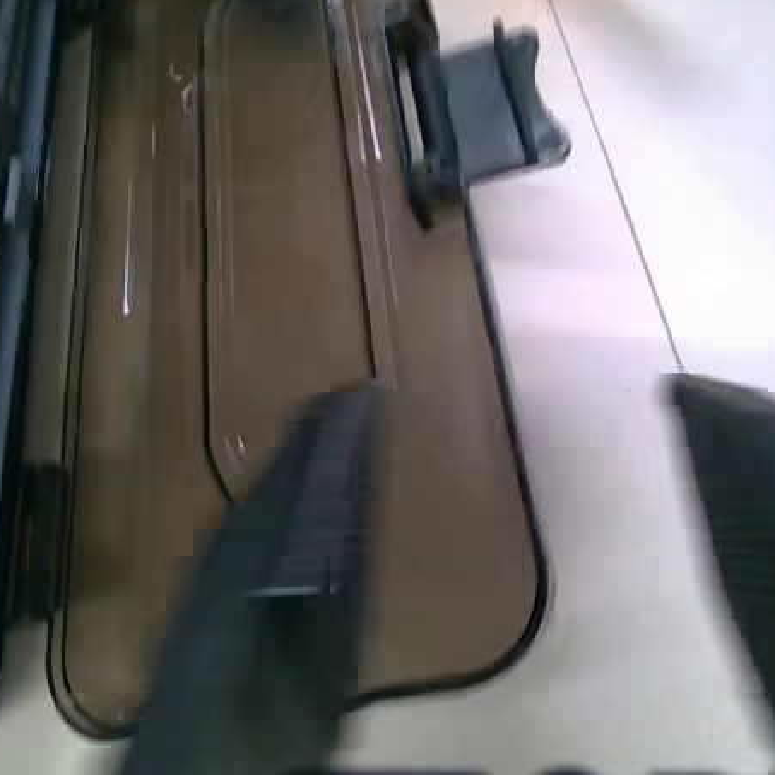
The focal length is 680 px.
If I'm looking through this camera, how far away is the black latch seen at (41, 519) in centimetres?
about 13.1 cm
What's the real length of the black latch seen at (41, 519), longest dimension in centimetres?
about 2.9 cm
